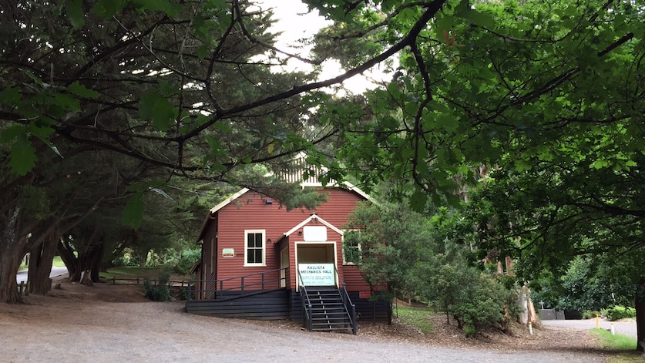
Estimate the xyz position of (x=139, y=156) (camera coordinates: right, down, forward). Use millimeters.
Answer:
(-1259, -169, 3318)

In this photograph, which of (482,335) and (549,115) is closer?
(549,115)

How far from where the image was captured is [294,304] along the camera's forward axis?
1957cm

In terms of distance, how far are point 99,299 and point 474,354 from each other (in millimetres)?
21030

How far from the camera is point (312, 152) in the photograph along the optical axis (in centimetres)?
381

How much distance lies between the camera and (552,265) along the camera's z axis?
687 cm

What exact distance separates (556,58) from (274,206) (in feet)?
63.2

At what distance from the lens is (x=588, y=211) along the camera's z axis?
6172 millimetres

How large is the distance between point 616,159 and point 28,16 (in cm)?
738

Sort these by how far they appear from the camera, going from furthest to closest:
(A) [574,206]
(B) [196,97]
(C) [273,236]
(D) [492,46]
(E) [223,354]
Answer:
(C) [273,236], (E) [223,354], (B) [196,97], (A) [574,206], (D) [492,46]

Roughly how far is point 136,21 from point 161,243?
99.0ft

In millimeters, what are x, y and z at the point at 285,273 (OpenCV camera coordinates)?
(-1570, 3923, 20560)

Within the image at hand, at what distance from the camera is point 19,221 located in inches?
696

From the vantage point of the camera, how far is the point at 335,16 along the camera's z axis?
7.27 ft

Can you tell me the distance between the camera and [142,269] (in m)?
52.4

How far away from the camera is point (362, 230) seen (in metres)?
19.1

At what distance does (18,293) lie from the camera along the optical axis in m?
18.8

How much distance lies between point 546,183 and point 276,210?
646 inches

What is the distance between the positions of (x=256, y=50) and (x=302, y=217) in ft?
48.5

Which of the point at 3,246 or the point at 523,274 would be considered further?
the point at 3,246

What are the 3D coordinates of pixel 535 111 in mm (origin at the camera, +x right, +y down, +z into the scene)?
(1652, -543, 3752)

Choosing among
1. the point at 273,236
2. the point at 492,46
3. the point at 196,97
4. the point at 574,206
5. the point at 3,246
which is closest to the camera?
the point at 492,46
